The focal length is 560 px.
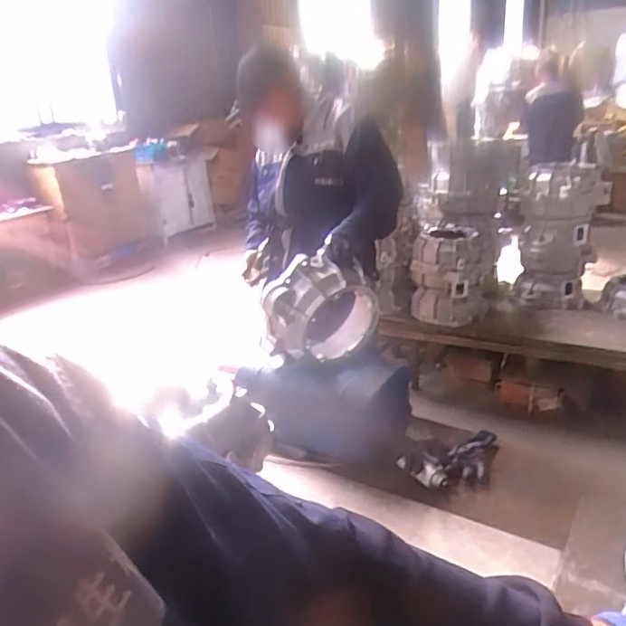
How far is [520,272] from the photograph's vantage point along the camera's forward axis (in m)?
2.783

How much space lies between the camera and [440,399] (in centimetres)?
280.9

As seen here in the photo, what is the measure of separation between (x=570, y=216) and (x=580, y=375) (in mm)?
693

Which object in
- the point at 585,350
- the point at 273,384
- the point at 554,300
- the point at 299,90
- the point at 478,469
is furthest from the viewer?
the point at 554,300

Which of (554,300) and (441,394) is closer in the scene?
(554,300)

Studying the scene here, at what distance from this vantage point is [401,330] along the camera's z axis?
2.703 m

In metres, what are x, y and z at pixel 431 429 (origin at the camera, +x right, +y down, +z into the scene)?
(0.338, 0.330, 1.594)

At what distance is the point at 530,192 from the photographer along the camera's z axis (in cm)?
246.0

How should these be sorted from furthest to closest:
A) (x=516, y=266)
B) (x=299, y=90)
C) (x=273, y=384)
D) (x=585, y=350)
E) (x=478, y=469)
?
(x=516, y=266) → (x=585, y=350) → (x=299, y=90) → (x=273, y=384) → (x=478, y=469)

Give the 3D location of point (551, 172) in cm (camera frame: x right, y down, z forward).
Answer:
(99.4, -58.7, 234.2)

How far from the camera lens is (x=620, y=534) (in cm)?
115.7

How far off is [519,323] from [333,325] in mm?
1387

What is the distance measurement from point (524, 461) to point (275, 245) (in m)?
0.982

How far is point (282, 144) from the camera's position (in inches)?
81.00

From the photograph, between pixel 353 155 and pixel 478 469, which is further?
pixel 353 155

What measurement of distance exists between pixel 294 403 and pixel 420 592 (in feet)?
4.371

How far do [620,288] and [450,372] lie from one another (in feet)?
2.727

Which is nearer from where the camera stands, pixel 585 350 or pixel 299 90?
pixel 299 90

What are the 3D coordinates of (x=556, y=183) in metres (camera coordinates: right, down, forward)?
(1.009, -0.537, 2.325)

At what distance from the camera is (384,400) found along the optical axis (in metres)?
1.559

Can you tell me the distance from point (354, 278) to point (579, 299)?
1473 millimetres

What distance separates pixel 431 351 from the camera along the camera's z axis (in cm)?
275.0

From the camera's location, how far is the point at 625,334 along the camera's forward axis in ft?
7.085
